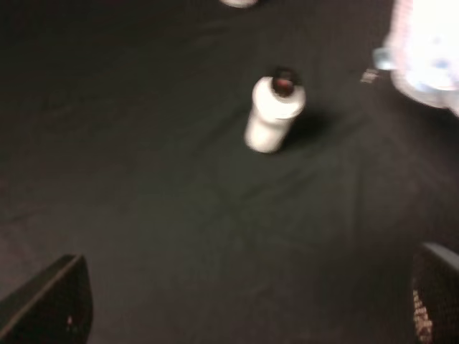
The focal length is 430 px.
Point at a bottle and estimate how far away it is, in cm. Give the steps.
Pixel: (277, 94)
Edges: (252, 98), (293, 122)
Span in the image = sqrt((293 - 252)^2 + (122 - 98)^2) = 48 px
True span: about 4.6 cm
Depth = focal length * true span / span in the image = 430 * 4.6 / 48 = 41.2 cm
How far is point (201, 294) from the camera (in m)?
0.464
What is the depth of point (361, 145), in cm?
50.8
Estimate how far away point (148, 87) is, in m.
0.512
